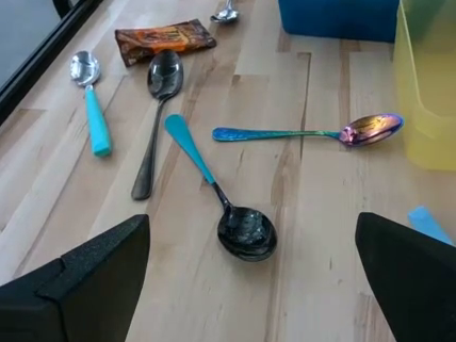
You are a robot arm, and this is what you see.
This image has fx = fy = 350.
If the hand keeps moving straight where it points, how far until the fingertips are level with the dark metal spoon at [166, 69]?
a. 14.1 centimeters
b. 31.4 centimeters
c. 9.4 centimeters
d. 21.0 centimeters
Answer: b.
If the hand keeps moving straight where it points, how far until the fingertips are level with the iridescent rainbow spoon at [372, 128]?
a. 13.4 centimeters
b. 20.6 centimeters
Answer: b.
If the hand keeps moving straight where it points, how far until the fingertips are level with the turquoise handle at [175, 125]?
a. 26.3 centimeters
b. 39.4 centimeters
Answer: a.
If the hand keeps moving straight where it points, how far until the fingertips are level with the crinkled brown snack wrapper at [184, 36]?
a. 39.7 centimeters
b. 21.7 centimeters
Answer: a.
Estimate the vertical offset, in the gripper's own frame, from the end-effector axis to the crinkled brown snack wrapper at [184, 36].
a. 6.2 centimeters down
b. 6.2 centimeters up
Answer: b.
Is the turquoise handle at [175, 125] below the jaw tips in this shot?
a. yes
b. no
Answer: b.
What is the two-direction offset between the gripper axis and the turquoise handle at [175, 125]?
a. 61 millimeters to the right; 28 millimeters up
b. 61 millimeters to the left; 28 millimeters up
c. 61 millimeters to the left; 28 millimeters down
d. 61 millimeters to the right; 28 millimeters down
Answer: c.
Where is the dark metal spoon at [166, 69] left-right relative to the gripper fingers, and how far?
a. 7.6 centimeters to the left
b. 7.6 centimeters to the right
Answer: a.
